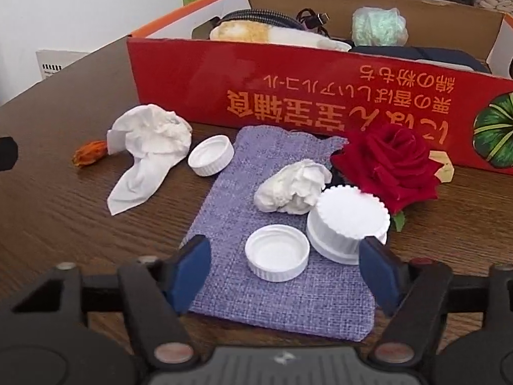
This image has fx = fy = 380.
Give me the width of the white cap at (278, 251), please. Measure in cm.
Approximately 3.0 centimetres

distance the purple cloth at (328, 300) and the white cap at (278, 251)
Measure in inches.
Approximately 1.3 inches

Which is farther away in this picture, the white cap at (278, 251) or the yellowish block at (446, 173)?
The yellowish block

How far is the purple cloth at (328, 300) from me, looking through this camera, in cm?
Approximately 15.6 centimetres

